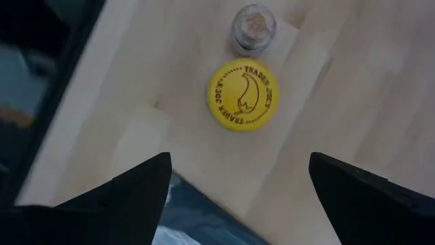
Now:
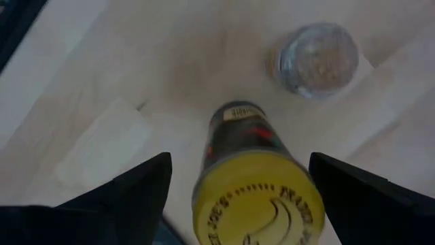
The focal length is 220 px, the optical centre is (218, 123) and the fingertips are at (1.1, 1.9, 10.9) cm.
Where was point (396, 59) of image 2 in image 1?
[309, 19]
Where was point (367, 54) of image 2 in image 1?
[290, 21]
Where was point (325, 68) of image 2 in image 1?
[257, 25]
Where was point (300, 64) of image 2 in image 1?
[242, 26]
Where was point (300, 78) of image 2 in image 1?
[246, 36]
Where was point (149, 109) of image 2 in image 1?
[162, 103]
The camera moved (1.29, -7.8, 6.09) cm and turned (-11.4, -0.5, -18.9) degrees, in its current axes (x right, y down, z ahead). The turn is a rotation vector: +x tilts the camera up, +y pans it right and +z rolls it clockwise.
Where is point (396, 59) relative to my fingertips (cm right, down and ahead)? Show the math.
Match in image 1: (309, 19)
Lens distortion: small
Without the rotation = (309, 19) rotated by (11.4, 0.5, 18.9) degrees = (361, 1)
Disparity in y = 1 − 59 = -58 px
Pixels from centre = 1 − 123 = -122 px
Depth = (focal length × move down − pixels from centre × move ahead) ÷ disparity = (220 × (-7.8) − (-122) × 6.09) ÷ (-58) = (-1716 − (-742.98)) ÷ (-58) = -973.02 ÷ (-58) = 16.8 cm
Right of the camera ≈ 13.7 cm
Down from the camera ≈ -5.0 cm
From the fingertips = (right, down, depth) − fingertips = (13.7, -5.0, 16.8) − (1.1, 1.9, 10.9) = (12.6, -6.9, 5.9) cm
Would the fingertips close on that exact spot? no
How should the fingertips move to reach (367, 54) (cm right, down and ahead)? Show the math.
Match in image 1: (290, 21)
Lens distortion: small
Without the rotation = (290, 21) rotated by (11.4, 0.5, 18.9) degrees = (340, -4)
Disparity in y = -4 − 54 = -58 px
Pixels from centre = -4 − 123 = -127 px
Depth = (focal length × move down − pixels from centre × move ahead) ÷ disparity = (220 × (-7.8) − (-127) × 6.09) ÷ (-58) = (-1716 − (-773.43)) ÷ (-58) = -942.57 ÷ (-58) = 16.3 cm
Right of the camera = (x − centre x) × depth ÷ focal length = (367 − 218) × 16.3 ÷ 220 = 11.0 cm
Down from the camera = (y − centre y) × depth ÷ focal length = (54 − 123) × 16.3 ÷ 220 = -5.1 cm
From the fingertips = (right, down, depth) − fingertips = (11.0, -5.1, 16.3) − (1.1, 1.9, 10.9) = (9.9, -7.0, 5.4) cm
Would the fingertips close on that exact spot? no
